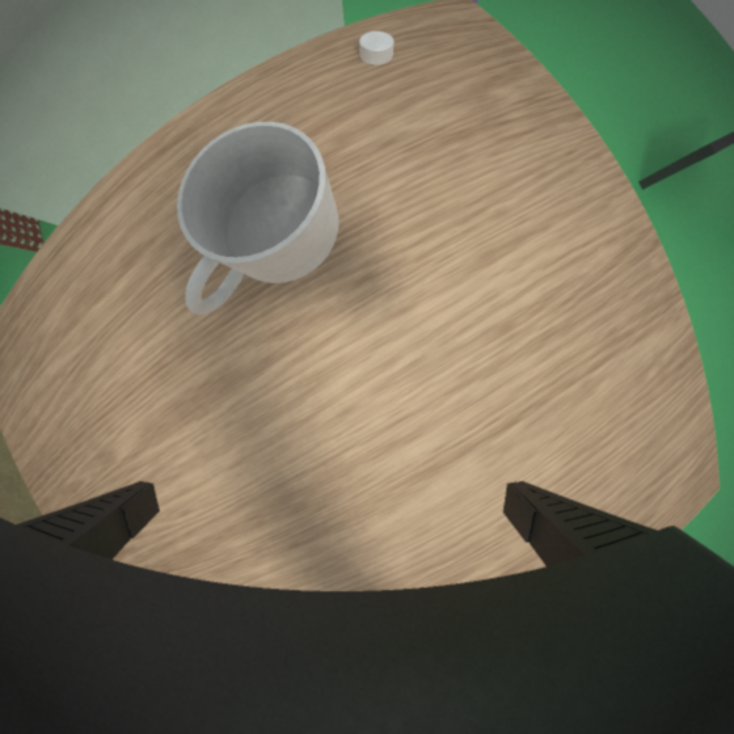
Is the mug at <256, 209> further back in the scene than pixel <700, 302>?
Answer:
nope
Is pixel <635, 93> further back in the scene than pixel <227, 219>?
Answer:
yep
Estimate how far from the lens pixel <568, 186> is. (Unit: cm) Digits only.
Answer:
23.0
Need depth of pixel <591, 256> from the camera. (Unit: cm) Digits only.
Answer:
23.5
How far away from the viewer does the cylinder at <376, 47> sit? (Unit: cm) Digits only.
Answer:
20.1
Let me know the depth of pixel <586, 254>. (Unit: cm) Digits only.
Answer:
23.5
